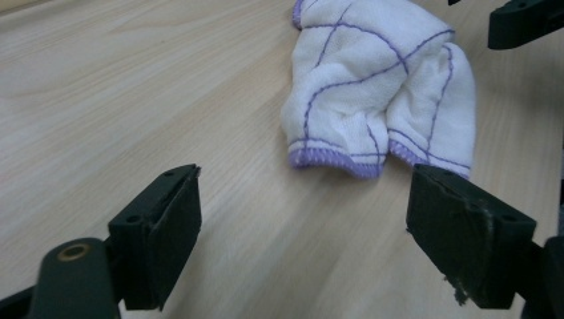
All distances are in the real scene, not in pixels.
Measured point to point, pixel [97, 226] and pixel [307, 150] are 8.6 cm apart.
Pixel [307, 150] appears at a camera distance of 11.9 cm.
Pixel [97, 226] has a depth from the camera of 10.8 cm.
Between pixel [401, 164] and pixel [350, 168], the one closer to the camera is pixel [350, 168].
